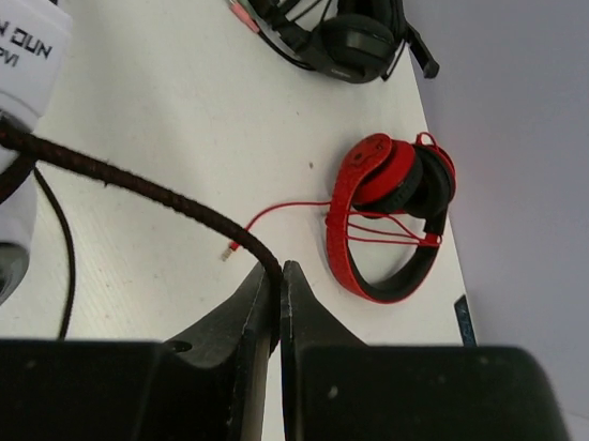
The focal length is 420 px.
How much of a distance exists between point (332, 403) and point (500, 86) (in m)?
0.545

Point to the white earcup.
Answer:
(2, 58)

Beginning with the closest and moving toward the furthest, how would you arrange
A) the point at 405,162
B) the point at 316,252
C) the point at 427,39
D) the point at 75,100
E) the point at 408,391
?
the point at 408,391
the point at 75,100
the point at 405,162
the point at 316,252
the point at 427,39

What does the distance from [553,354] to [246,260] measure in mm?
462

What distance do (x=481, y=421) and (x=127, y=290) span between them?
34.0 cm

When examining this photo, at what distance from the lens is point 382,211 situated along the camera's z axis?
1.391ft

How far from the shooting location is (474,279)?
61.9 centimetres

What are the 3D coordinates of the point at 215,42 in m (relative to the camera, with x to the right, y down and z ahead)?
(-0.072, -0.162, 0.381)

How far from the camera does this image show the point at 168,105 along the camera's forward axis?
355mm

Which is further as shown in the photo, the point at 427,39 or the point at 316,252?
the point at 427,39

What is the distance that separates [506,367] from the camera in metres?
0.033

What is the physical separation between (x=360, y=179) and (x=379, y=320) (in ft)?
0.638

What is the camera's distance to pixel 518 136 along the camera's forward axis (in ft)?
1.625

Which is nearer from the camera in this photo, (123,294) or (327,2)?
(123,294)

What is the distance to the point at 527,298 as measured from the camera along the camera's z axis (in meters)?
0.567

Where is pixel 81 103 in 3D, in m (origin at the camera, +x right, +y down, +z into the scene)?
(-0.160, -0.088, 0.315)

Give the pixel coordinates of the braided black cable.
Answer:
(114, 170)

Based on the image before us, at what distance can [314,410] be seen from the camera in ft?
0.100

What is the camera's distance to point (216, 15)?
382 millimetres
